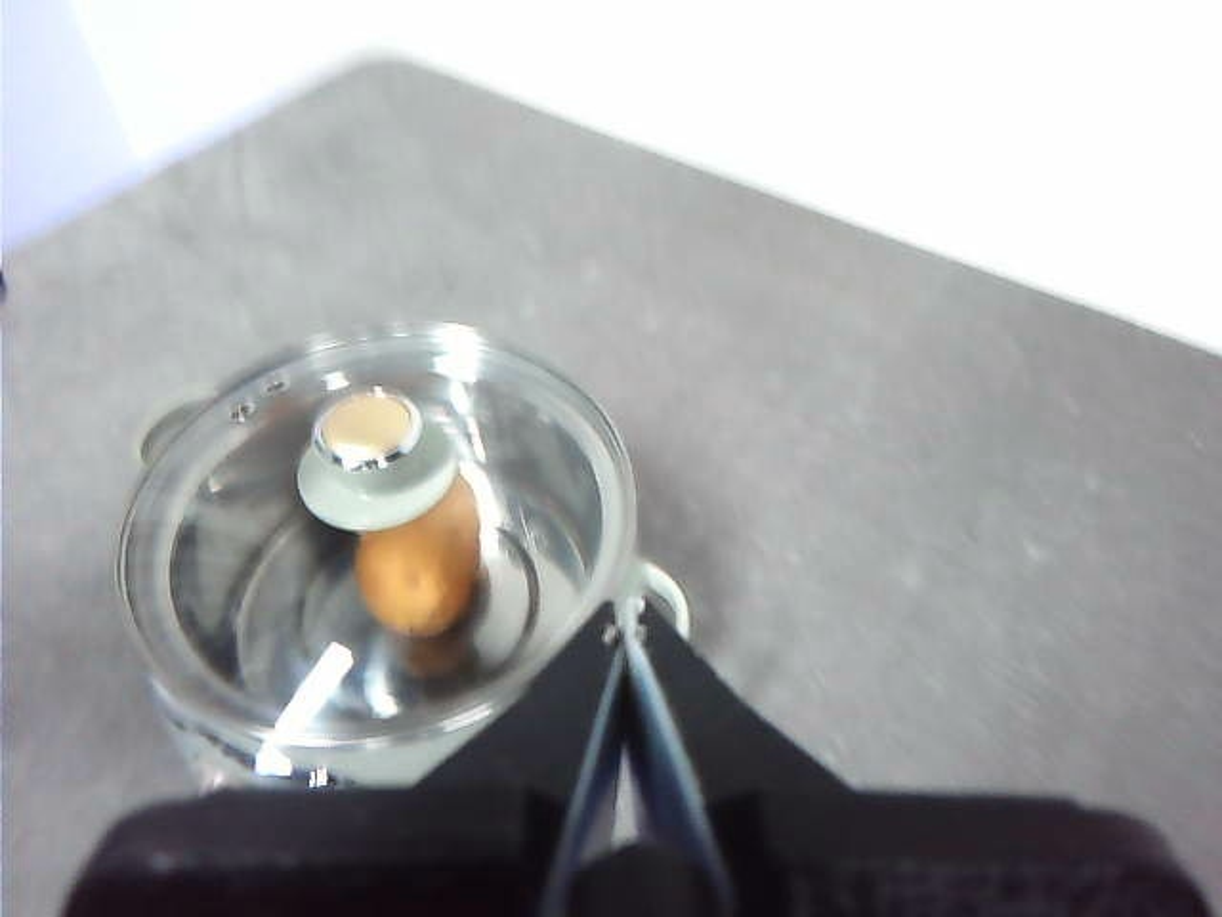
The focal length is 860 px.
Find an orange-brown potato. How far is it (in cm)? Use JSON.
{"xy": [417, 568], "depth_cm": 43.3}
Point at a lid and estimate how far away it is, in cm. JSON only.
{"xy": [264, 635], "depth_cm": 47.1}
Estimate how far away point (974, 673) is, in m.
0.509
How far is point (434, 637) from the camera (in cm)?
48.3
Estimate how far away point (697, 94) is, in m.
0.809
